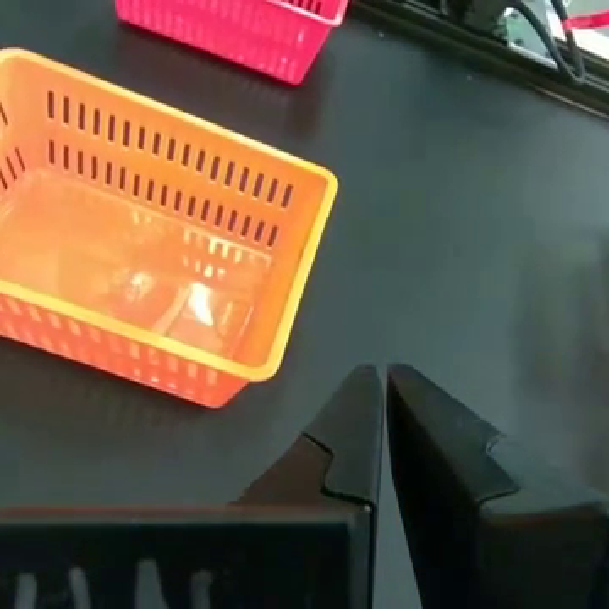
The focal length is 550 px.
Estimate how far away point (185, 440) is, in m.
0.219
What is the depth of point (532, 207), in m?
0.379
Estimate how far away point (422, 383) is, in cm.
9.6
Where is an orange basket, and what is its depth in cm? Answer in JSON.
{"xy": [71, 219], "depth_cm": 25.8}
